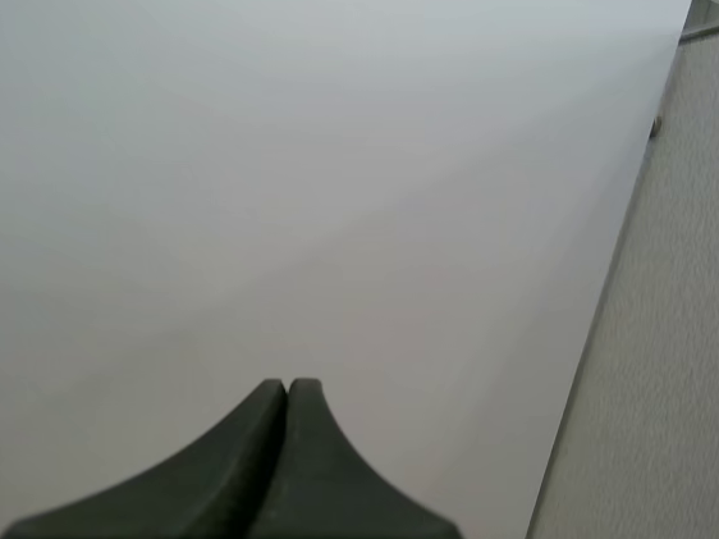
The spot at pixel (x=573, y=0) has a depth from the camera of 36.8 centimeters.
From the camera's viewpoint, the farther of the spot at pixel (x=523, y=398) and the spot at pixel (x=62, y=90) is the spot at pixel (x=523, y=398).
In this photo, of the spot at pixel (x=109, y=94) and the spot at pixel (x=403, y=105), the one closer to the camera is the spot at pixel (x=109, y=94).
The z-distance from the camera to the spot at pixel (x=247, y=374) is 37.9 centimeters.
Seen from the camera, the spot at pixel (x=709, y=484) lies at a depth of 36.2 centimeters.
